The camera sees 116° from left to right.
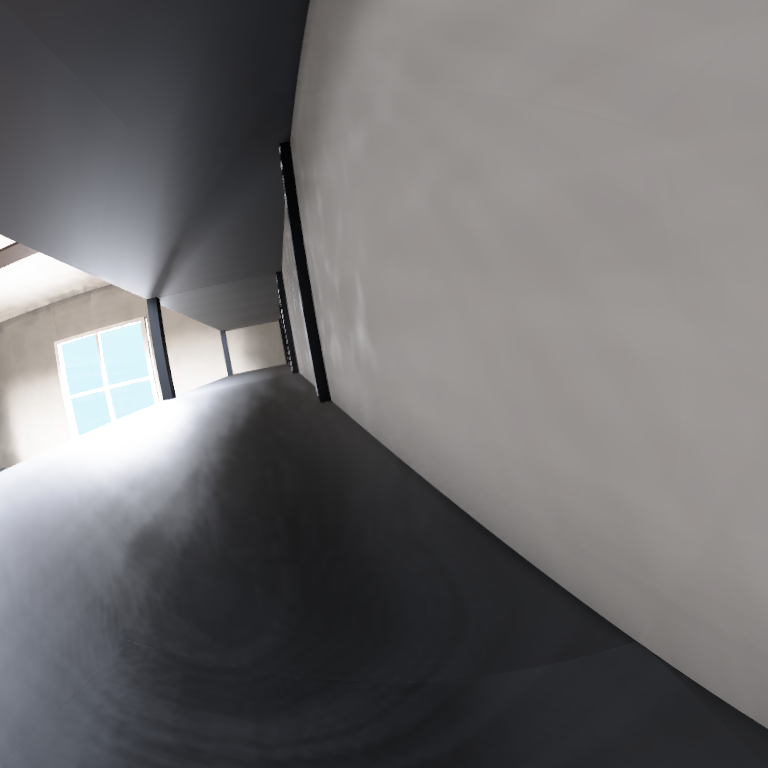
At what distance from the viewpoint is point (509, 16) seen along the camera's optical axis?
6.5 cm

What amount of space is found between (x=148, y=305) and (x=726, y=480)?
187.4 cm

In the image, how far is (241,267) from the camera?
4.631 ft

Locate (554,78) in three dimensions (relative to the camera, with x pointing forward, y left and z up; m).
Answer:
(0.063, -0.041, 0.073)

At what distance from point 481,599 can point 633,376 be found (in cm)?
8.6

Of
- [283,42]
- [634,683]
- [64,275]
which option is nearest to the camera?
[634,683]

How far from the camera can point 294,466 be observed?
0.29 meters

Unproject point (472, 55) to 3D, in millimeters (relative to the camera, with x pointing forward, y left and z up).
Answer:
(86, -28, 105)

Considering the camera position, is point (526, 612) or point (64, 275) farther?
point (64, 275)

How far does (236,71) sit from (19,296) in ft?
15.97

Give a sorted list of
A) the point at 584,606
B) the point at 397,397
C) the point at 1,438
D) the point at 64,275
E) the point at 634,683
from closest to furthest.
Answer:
the point at 634,683, the point at 584,606, the point at 397,397, the point at 64,275, the point at 1,438

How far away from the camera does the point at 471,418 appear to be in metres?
0.15

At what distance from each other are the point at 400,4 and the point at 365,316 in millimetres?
217

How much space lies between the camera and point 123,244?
31.64 inches

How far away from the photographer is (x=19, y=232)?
1.616 ft

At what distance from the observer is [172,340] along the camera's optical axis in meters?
4.19

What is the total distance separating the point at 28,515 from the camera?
221 mm

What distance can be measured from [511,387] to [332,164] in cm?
27.9

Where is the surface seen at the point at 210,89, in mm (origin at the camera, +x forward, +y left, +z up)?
(369, 237, 402)

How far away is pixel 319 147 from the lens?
0.34 meters

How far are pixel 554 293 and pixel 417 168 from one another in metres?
0.10

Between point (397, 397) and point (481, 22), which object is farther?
point (397, 397)

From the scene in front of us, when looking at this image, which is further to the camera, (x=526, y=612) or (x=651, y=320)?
(x=526, y=612)
